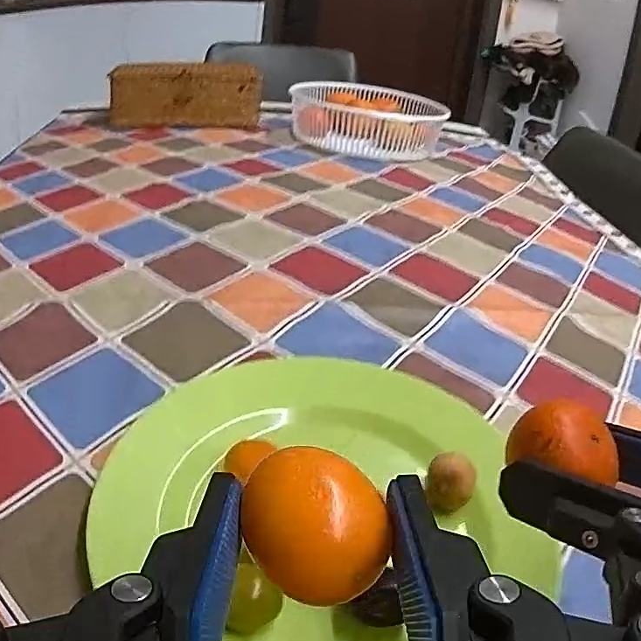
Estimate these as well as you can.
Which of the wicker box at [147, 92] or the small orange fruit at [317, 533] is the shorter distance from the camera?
the small orange fruit
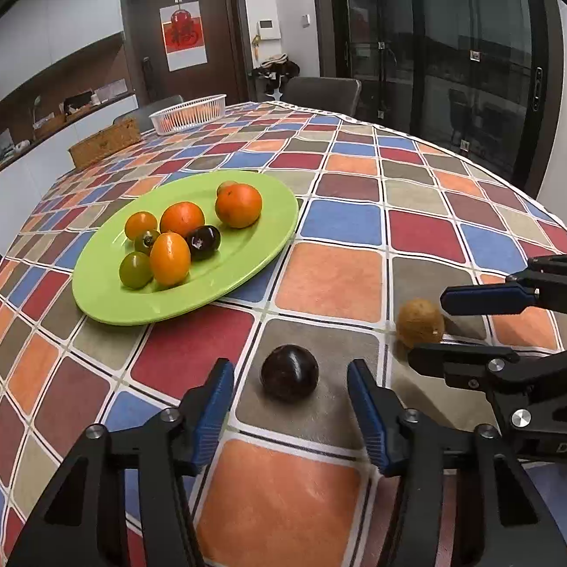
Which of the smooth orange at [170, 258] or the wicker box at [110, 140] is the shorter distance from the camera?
the smooth orange
